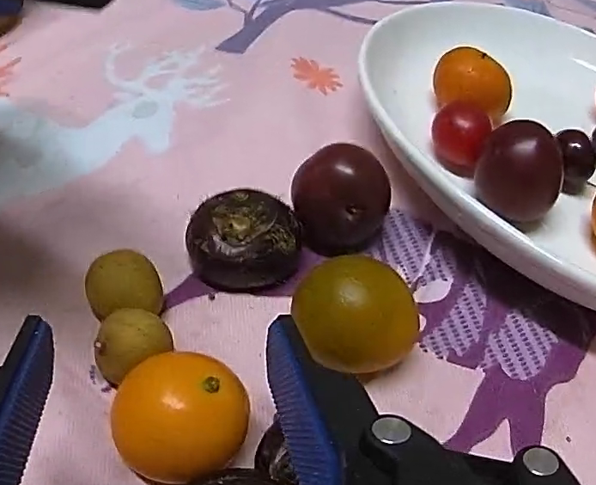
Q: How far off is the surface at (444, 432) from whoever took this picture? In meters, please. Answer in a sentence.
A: The surface at (444, 432) sits 0.162 meters from the camera.
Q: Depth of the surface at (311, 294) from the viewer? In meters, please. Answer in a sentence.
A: Seen from the camera, the surface at (311, 294) lies at a depth of 0.162 meters.
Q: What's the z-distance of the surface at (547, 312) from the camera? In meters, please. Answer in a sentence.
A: The surface at (547, 312) is at a depth of 0.193 meters.
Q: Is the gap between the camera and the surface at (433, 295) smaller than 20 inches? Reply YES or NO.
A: YES.
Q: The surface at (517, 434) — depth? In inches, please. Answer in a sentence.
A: The surface at (517, 434) sits 6.3 inches from the camera.
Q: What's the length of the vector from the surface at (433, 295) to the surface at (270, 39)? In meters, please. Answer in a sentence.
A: The distance of the surface at (433, 295) from the surface at (270, 39) is about 0.205 meters.
